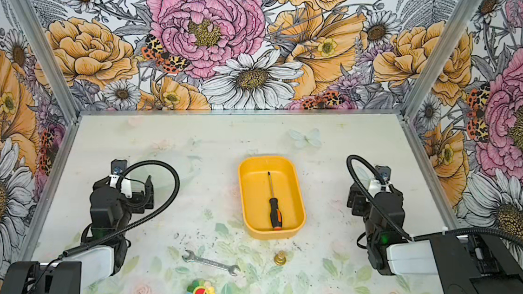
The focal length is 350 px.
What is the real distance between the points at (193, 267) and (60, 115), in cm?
71.6
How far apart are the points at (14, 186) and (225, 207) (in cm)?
57.1
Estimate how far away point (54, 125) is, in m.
1.160
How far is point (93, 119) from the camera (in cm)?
123.9
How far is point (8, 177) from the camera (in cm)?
91.2
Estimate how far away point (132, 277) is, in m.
0.885
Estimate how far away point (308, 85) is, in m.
1.195
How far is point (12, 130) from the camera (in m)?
0.932
